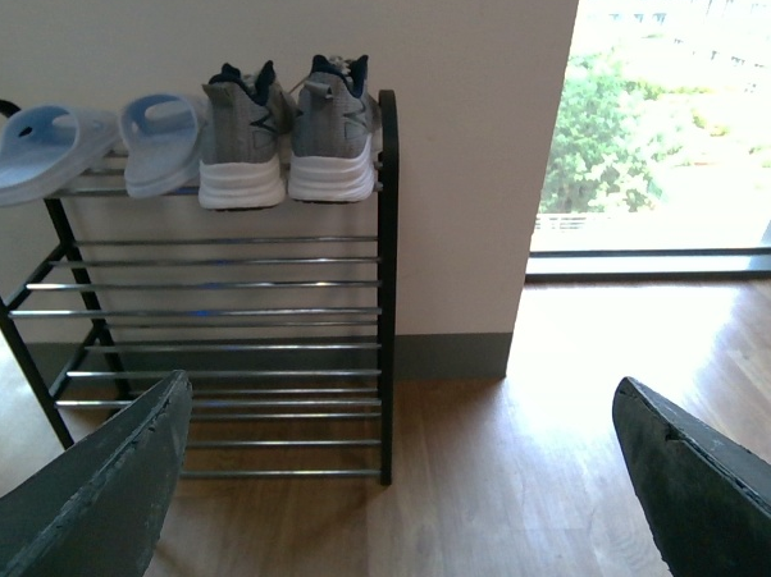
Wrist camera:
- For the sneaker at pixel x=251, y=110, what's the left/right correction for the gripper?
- Left 10.7 centimetres
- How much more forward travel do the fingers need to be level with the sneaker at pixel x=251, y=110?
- 39.0 centimetres
